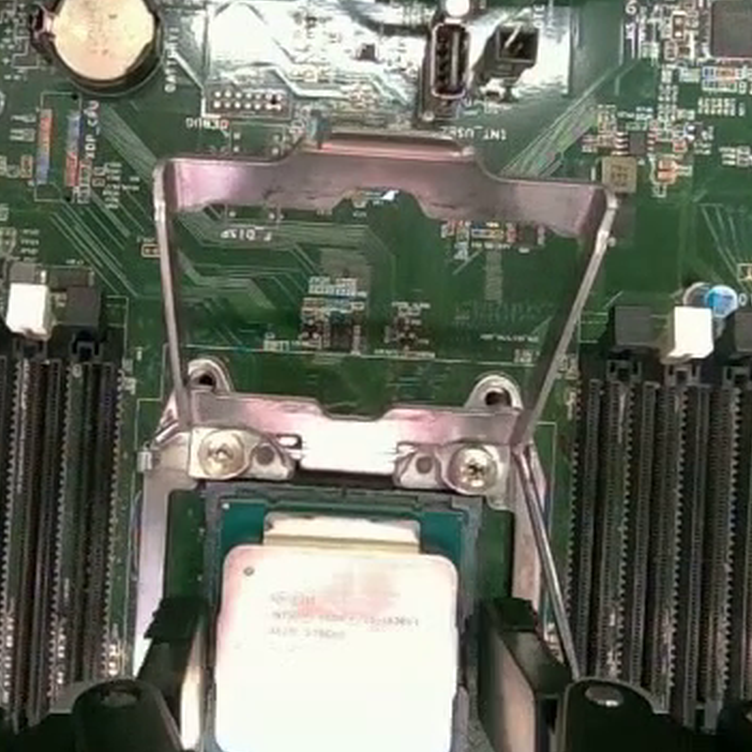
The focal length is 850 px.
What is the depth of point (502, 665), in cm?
13.5
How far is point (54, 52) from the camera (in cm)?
16.1
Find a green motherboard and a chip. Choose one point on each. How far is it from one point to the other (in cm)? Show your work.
Green motherboard: at (680, 84), depth: about 16.4 cm
Chip: at (738, 22), depth: about 16.3 cm
Difference in the image plane: about 1.7 cm
Depth difference = 16.4 - 16.3 = 0.1 cm
Total distance = sqrt(difference in the image plane^2 + depth difference^2) = sqrt(1.7^2 + 0.1^2) = 1.7 cm
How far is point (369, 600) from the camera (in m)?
0.154
